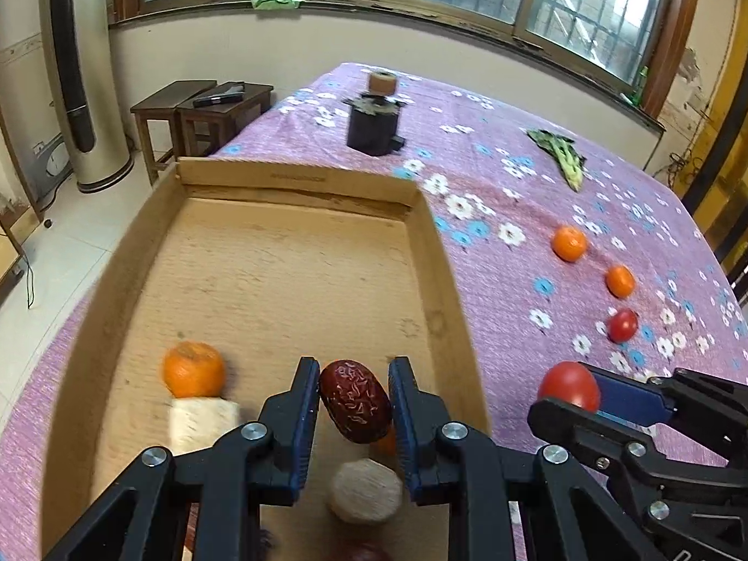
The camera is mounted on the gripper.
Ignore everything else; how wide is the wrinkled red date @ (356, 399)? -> 2.1 centimetres
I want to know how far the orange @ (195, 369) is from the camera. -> 14.2 centimetres
